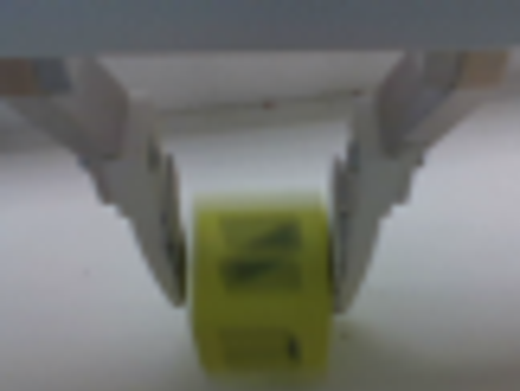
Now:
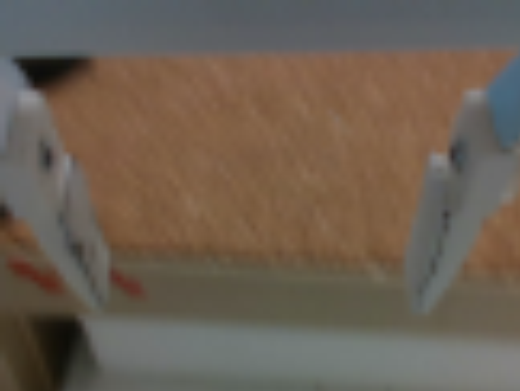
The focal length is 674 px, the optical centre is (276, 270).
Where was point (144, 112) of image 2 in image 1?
out of view
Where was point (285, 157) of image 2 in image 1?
out of view
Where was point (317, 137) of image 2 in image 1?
out of view
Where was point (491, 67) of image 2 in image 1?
out of view
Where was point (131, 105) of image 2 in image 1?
out of view
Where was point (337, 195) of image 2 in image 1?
out of view
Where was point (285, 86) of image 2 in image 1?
out of view
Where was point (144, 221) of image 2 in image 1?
out of view
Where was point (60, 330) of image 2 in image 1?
out of view
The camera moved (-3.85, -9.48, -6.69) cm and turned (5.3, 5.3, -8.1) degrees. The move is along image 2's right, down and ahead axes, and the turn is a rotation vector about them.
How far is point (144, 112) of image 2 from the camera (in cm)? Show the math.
Same point in image 1: out of view, so can't triangulate
Depth by eye: about 29.3 cm
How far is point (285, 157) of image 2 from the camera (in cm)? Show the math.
Same point in image 1: out of view, so can't triangulate
Depth by eye: about 27.8 cm
